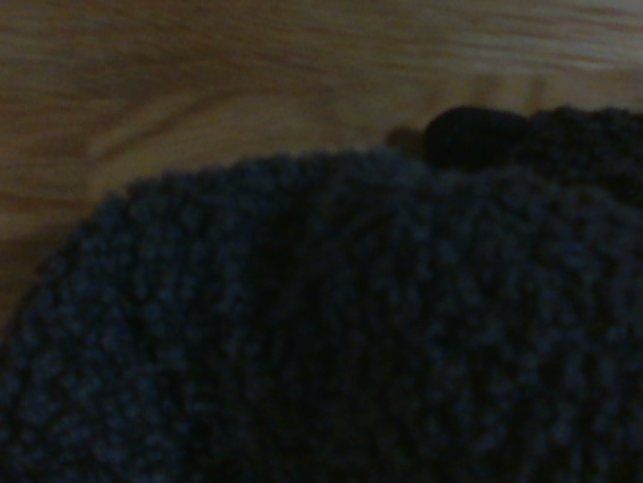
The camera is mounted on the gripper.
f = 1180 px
Compute the depth of the surface at 12,135 in camera coordinates. Roughly is fine. -> 8 in.
At what distance from the camera does the surface at 51,71 appear? Roughly is fine. -> 8 in.
How far does the surface at 51,112 lie from the point of view of this shot? Roughly is fine. -> 8 in.
Distance, the surface at 51,71 to the small dark blot at 462,133? Roughly is fine. -> 3 in.
How far do you reckon the surface at 12,135 is from the surface at 489,2? Roughly is fine. -> 3 in.
distance from camera to the small dark blot at 462,133? Roughly is fine. -> 7 in.
Give me the range from the camera to the surface at 489,2. Roughly is fine. -> 8 in.
